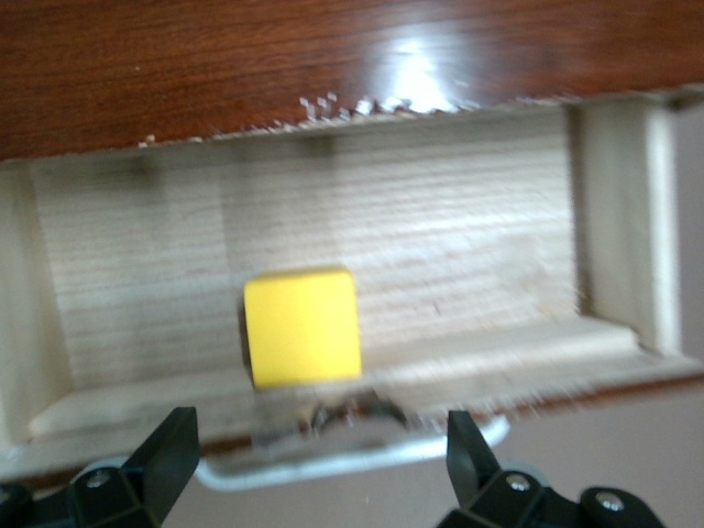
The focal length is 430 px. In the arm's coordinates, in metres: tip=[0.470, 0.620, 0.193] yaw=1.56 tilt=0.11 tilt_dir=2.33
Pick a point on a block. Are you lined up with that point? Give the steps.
Block: at (303, 327)
Where the gripper would land: (324, 392)
Offset right in the picture ≈ -0.009 m
Offset up in the picture ≈ 0.032 m
Picture right, in the arm's axes = (cos(yaw), sin(yaw)) = (cos(1.56), sin(1.56)) = (0.011, 1.000)
Picture up, in the arm's axes = (-sin(yaw), cos(yaw)) = (-1.000, 0.011)
Move = offset right × picture right + offset up × picture up = -0.009 × (0.011, 1.000) + 0.032 × (-1.000, 0.011) = (-0.032, -0.009) m
Goal = tip + move = (0.470, 0.620) + (-0.032, -0.009) = (0.438, 0.611) m
Distance to move = √((-0.032)² + (-0.009)²) = 0.033 m
Lined up (within 0.02 m)? 0.033 ≥ 0.02, so no
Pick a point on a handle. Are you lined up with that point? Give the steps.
Handle: at (363, 462)
Where the gripper would land: (324, 392)
Offset right in the picture ≈ 0.019 m
Offset up in the picture ≈ -0.044 m
Picture right, in the arm's axes = (cos(yaw), sin(yaw)) = (cos(1.56), sin(1.56)) = (0.011, 1.000)
Picture up, in the arm's axes = (-sin(yaw), cos(yaw)) = (-1.000, 0.011)
Move = offset right × picture right + offset up × picture up = 0.019 × (0.011, 1.000) + (-0.044) × (-1.000, 0.011) = (0.044, 0.019) m
Goal = tip + move = (0.470, 0.620) + (0.044, 0.019) = (0.514, 0.639) m
Distance to move = √(0.044² + 0.019²) = 0.048 m
Lined up (within 0.02 m)? 0.048 ≥ 0.02, so no
